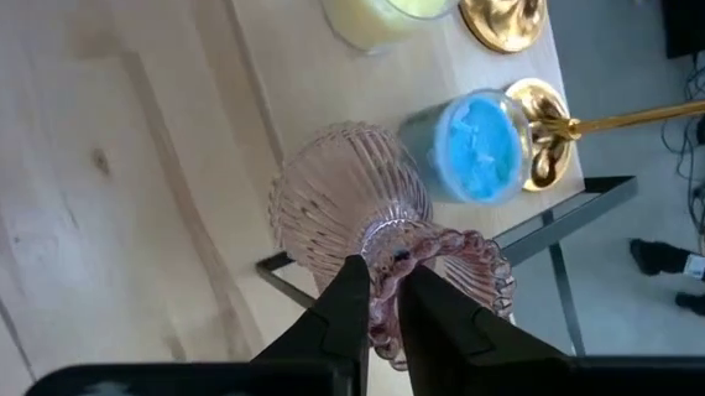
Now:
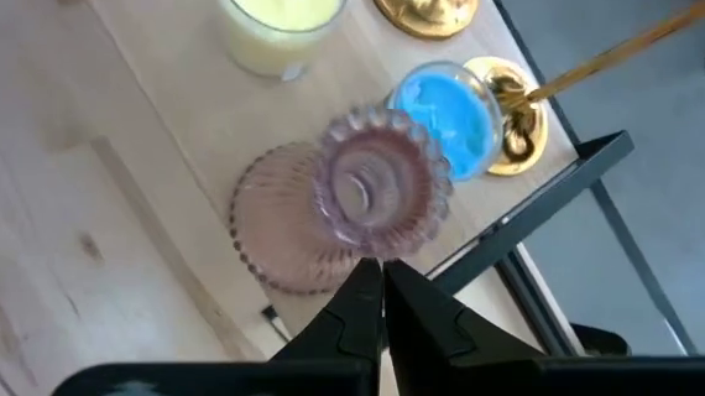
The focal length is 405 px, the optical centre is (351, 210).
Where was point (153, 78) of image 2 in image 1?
[251, 20]
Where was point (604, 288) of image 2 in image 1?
[530, 308]
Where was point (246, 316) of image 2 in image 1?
[242, 265]
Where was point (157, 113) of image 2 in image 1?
[248, 55]
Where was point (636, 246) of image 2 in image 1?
[566, 277]
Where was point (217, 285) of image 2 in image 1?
[219, 230]
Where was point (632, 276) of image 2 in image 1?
[557, 302]
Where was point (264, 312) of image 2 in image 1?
[262, 263]
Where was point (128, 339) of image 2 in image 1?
[122, 264]
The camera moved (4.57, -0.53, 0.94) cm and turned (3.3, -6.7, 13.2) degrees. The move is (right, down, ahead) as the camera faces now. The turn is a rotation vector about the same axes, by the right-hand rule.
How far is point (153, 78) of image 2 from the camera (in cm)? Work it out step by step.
Same point in image 1: (251, 20)
Lens distortion: small
With the camera's turn undone = (251, 20) rotated by (-3.3, 6.7, -13.2) degrees = (266, 73)
Parallax in x = 266 - 153 = 113 px
Pixels from centre = 266 - 351 = -85 px
Depth = (focal length × move right - pixels from centre × move ahead) / parallax = (405 × 4.57 - (-85) × 0.94) / 113 = (1850.85 - (-79.9)) / 113 = 1930.75 / 113 = 17.1 cm
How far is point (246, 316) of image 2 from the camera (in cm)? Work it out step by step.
Same point in image 1: (242, 265)
Lens distortion: small
With the camera's turn undone = (242, 265) rotated by (-3.3, 6.7, -13.2) degrees = (308, 305)
Parallax in x = 308 - 246 = 62 px
Pixels from centre = 308 - 351 = -43 px
Depth = (focal length × move right - pixels from centre × move ahead) / parallax = (405 × 4.57 - (-43) × 0.94) / 62 = (1850.85 - (-40.42)) / 62 = 1891.27 / 62 = 30.5 cm
